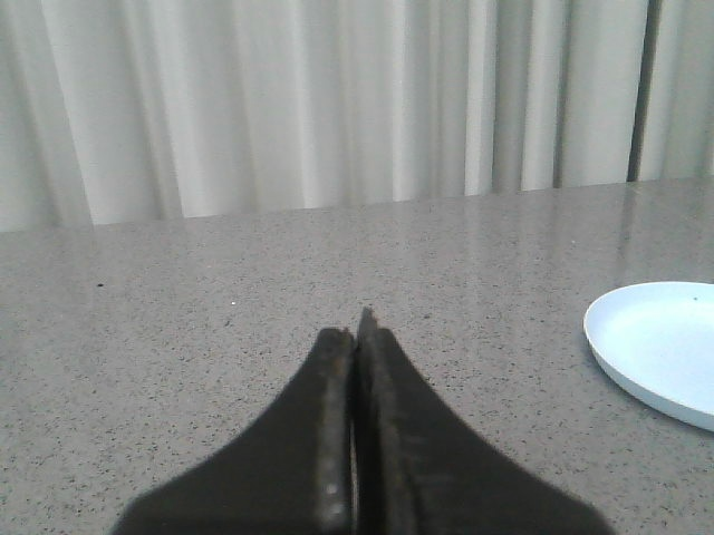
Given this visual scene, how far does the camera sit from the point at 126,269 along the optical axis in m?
0.635

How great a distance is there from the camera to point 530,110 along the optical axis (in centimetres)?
78.4

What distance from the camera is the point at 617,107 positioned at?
784 millimetres

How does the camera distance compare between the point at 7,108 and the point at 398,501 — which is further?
the point at 7,108

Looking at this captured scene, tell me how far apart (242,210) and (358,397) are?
28.77 inches

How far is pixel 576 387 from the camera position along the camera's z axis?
0.389 metres

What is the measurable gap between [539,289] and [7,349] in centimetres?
48.7

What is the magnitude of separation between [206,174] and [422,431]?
0.740 meters

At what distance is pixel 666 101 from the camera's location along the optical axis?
0.785m

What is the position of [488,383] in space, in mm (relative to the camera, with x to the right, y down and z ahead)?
(94, 102, 398)

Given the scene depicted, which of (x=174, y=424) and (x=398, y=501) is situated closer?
(x=398, y=501)

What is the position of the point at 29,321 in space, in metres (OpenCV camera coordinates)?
(-0.316, 0.076, 0.531)

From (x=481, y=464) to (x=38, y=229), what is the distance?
0.864m

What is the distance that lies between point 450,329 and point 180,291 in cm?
28.4

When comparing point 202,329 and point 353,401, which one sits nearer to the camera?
point 353,401

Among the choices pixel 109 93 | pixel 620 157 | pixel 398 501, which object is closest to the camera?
pixel 398 501

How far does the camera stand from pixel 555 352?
429 millimetres

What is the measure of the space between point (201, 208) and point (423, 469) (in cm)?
76.1

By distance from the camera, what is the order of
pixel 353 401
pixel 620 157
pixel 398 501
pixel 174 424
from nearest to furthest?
pixel 398 501
pixel 353 401
pixel 174 424
pixel 620 157

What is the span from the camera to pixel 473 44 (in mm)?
739

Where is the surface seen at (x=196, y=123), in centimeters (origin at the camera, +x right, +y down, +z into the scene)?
(-21.8, -16.2, 74.3)

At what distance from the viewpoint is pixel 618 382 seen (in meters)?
0.379

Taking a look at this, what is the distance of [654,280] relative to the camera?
53.2cm
